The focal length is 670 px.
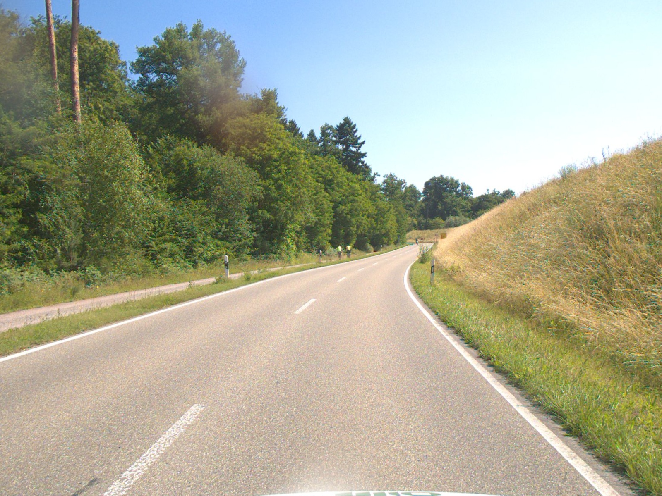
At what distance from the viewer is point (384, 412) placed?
20.2 feet

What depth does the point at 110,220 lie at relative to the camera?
105 feet

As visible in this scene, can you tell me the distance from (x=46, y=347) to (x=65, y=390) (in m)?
2.96

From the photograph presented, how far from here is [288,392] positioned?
22.6 ft

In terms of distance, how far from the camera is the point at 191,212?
4547 centimetres

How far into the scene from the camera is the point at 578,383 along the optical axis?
21.6ft

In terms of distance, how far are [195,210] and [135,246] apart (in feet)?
19.1

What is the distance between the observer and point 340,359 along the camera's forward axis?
895 centimetres

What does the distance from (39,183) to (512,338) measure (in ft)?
72.5

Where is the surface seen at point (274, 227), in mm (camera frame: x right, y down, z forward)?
(-5222, -1744, 61601)

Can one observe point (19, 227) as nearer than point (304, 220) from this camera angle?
Yes

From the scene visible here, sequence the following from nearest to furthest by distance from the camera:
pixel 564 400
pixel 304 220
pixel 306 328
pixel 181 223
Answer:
pixel 564 400
pixel 306 328
pixel 181 223
pixel 304 220

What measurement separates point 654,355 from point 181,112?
73.5 m

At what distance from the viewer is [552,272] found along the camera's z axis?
16280mm

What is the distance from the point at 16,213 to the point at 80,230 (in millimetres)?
7320

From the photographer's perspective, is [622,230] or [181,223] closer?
[622,230]

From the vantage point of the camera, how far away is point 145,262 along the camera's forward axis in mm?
34984

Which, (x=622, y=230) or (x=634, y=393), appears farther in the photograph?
(x=622, y=230)

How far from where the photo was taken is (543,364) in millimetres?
7764

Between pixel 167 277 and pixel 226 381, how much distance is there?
29.4 meters

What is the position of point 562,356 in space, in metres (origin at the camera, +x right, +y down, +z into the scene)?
(3.02, 1.35, 8.65)

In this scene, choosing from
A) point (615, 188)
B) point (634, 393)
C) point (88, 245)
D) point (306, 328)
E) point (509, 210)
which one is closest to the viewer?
point (634, 393)

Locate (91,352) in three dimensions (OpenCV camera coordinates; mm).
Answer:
(-3313, 1382, 9350)
